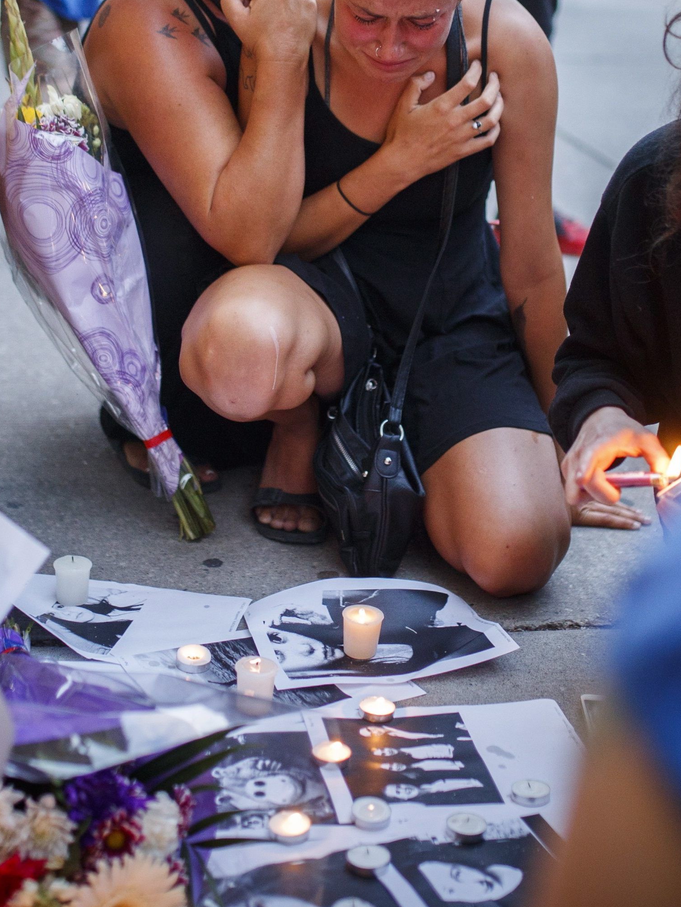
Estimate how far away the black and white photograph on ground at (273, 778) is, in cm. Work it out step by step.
Endpoints: (195, 811), (334, 812)
Actual size ≈ 17.6 cm
Size in pixels = √((334 − 195)² + (812 − 811)²) = 139 px
Focal length ≈ 1340 px
Depth = focal length × actual size ÷ size in pixels = 1340 × 17.6 ÷ 139 = 169.7 cm
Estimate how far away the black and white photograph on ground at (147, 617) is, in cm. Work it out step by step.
Endpoints: (15, 604), (244, 632)
Actual size ≈ 37.3 cm
Size in pixels = √((244 − 15)² + (632 − 604)²) = 231 px
Depth = focal length × actual size ÷ size in pixels = 1340 × 37.3 ÷ 231 = 216.4 cm
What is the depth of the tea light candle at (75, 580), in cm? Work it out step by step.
Endpoints: (72, 554), (72, 605)
Actual size ≈ 8.2 cm
Size in pixels = 605 − 554 = 51 px
Depth = focal length × actual size ÷ size in pixels = 1340 × 8.2 ÷ 51 = 215.5 cm
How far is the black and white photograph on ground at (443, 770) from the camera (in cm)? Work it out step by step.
Endpoints: (320, 770), (579, 770)
Actual size ≈ 35.0 cm
Size in pixels = 579 − 320 = 259 px
Depth = focal length × actual size ÷ size in pixels = 1340 × 35.0 ÷ 259 = 181.1 cm
